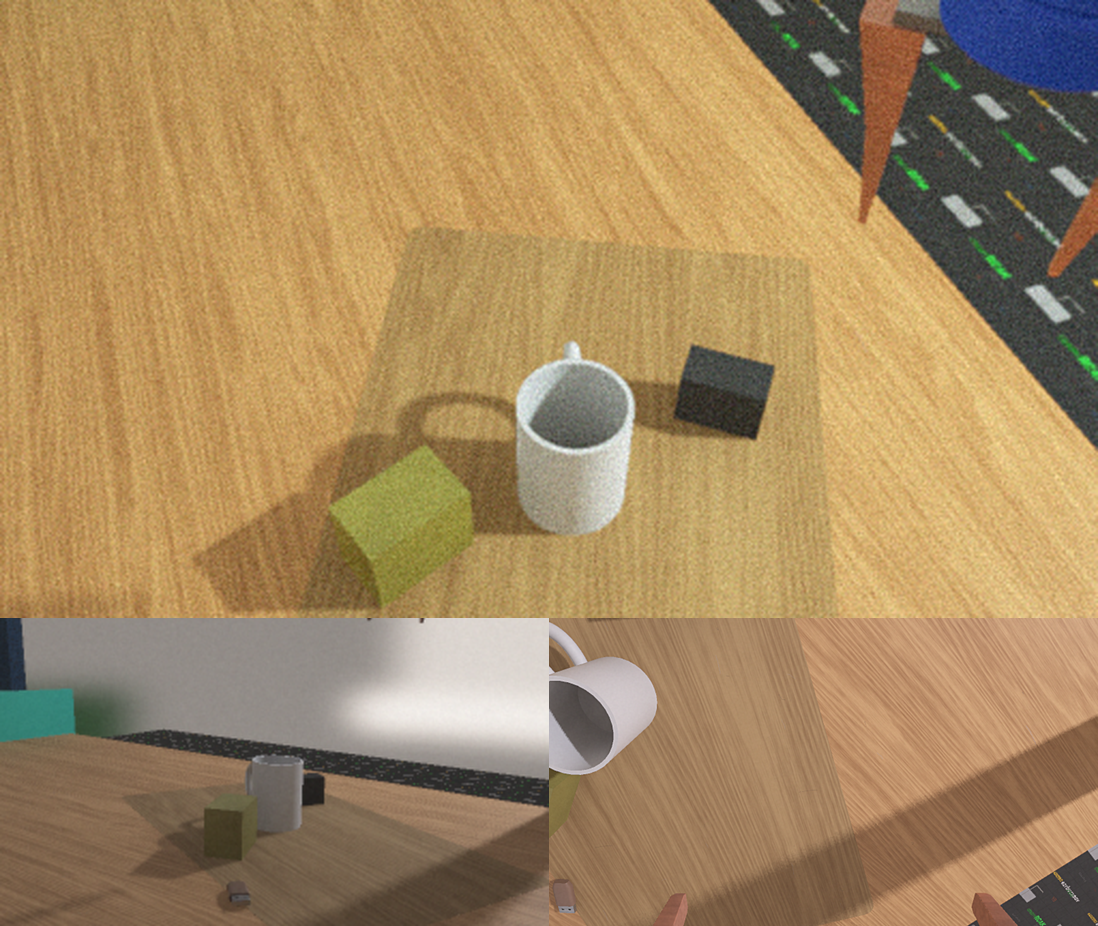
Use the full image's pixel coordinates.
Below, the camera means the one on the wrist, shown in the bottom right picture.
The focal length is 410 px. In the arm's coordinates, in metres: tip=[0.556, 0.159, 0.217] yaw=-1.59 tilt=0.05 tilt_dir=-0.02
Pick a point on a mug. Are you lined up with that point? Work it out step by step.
Mug: at (574, 714)
Going straight down, the gripper lands at: (803, 687)
Offset right in the picture ≈ -0.189 m
Offset up in the picture ≈ -0.019 m
Picture right, in the arm's axes = (cos(yaw), sin(yaw)) = (cos(-1.59), sin(-1.59)) = (-0.019, -1.000)
Picture up, in the arm's axes = (-sin(yaw), cos(yaw)) = (1.000, -0.019)
Move = offset right · picture right + offset up · picture up = -0.189 · (-0.019, -1.000) + (-0.019) · (1.000, -0.019) = (-0.015, 0.189) m
Target = tip + move = (0.556, 0.159) + (-0.015, 0.189) = (0.541, 0.348) m
Length of the move = √((-0.015)² + 0.189²) = 0.190 m
Lined up (within 0.02 m)? 0.190 ≥ 0.02, so no
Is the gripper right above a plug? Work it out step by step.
Plug: at (564, 896)
Going straight down, the gripper lands at: (803, 687)
Offset right in the picture ≈ -0.246 m
Offset up in the picture ≈ -0.215 m
Picture right, in the arm's axes = (cos(yaw), sin(yaw)) = (cos(-1.59), sin(-1.59)) = (-0.019, -1.000)
Picture up, in the arm's axes = (-sin(yaw), cos(yaw)) = (1.000, -0.019)
Move = offset right · picture right + offset up · picture up = -0.246 · (-0.019, -1.000) + (-0.215) · (1.000, -0.019) = (-0.210, 0.250) m
Target = tip + move = (0.556, 0.159) + (-0.210, 0.250) = (0.346, 0.409) m
Length of the move = √((-0.210)² + 0.250²) = 0.326 m
Lined up (within 0.02 m)? 0.326 ≥ 0.02, so no
